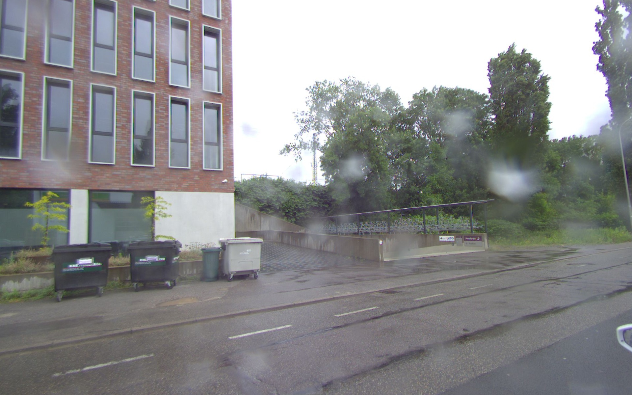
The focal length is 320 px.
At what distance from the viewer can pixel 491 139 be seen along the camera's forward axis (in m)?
57.4

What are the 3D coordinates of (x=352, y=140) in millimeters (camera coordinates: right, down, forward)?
(3833, -6432, 36556)

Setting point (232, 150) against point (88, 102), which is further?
point (232, 150)

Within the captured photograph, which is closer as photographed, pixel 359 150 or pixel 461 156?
pixel 359 150

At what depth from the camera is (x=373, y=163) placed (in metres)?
41.4

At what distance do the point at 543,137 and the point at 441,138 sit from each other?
13.9 meters

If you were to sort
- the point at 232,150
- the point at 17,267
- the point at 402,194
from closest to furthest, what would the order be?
the point at 17,267 → the point at 232,150 → the point at 402,194

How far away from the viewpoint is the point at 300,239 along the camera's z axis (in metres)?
22.4

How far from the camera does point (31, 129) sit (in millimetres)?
11265

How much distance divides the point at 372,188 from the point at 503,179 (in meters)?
22.1

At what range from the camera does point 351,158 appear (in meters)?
37.2

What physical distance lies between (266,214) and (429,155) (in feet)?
79.3

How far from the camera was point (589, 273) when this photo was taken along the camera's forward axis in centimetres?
864

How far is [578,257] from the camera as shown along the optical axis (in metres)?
12.7

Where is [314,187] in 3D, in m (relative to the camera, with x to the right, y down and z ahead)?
(-0.60, -1.78, 47.59)

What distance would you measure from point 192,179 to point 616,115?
45.1m

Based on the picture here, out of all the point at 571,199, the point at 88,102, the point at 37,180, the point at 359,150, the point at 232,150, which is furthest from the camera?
the point at 571,199

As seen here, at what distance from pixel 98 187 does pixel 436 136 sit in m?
52.3

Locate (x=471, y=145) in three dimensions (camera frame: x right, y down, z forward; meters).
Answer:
(21.10, -7.19, 44.68)

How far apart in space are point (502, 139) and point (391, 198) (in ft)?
63.9

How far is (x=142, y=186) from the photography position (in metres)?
12.9

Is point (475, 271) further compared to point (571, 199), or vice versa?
point (571, 199)

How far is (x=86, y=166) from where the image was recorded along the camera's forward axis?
11.9m
